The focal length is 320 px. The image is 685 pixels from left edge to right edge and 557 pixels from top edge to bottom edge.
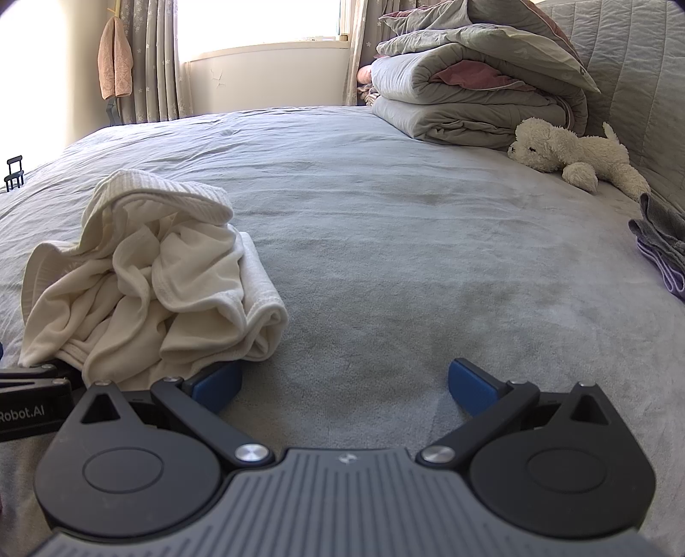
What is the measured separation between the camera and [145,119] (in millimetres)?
1961

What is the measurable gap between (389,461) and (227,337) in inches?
3.12

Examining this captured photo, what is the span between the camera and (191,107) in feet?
6.706

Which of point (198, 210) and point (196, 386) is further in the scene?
point (198, 210)

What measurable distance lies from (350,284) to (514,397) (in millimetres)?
134

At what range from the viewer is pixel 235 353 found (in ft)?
0.381

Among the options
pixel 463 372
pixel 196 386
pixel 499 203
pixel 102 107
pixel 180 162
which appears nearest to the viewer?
pixel 196 386

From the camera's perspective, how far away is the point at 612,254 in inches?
10.26

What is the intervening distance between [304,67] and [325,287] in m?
2.468

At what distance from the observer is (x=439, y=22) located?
2.134 ft

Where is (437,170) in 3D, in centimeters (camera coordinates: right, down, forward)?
(13.5, -16.5, 43.1)

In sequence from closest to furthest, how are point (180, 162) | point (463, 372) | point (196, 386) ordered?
point (196, 386) < point (463, 372) < point (180, 162)

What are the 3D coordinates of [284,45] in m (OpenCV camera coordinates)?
(-0.456, -1.813, 1.892)

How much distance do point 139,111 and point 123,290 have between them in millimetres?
2738

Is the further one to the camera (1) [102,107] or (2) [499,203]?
(1) [102,107]

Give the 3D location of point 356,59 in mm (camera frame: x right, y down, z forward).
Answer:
(81, -1590, 1852)

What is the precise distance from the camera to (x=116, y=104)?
1.750 metres

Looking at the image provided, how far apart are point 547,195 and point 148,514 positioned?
19.80 inches

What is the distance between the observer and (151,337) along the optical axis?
0.116 meters

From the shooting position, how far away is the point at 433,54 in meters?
0.550

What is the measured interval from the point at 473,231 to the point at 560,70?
628 mm

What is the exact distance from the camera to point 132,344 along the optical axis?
11.2cm

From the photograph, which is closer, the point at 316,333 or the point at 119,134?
the point at 316,333
